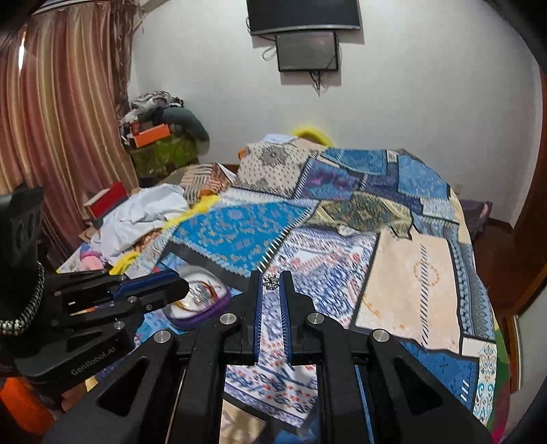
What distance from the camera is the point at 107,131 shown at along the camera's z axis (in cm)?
128.3

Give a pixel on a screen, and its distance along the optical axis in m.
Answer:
(308, 51), 0.958 m

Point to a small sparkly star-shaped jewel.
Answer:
(271, 281)

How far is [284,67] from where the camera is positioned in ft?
3.542

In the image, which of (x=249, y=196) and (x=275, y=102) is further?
(x=275, y=102)

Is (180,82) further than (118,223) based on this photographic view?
Yes

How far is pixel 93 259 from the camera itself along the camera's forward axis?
0.571 meters

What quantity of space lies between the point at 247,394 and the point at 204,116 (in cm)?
185.4

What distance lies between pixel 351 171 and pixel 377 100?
84.1cm

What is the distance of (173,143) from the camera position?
4.808 feet

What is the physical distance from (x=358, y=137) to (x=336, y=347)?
1506mm

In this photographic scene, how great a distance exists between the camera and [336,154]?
0.734 meters

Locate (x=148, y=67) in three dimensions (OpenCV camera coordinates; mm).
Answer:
(-1140, -1540, 1369)

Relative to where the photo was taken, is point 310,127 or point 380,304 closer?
point 380,304

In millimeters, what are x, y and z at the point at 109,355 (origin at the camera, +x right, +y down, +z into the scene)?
(-77, 64, 67)

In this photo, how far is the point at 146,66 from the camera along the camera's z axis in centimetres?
136.5

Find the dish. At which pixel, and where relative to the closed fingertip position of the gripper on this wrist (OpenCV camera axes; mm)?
(219,304), offset (-64, 68, 134)

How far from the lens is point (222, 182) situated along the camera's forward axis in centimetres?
107.2

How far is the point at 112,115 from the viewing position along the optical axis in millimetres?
1283

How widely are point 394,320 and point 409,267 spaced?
0.122m
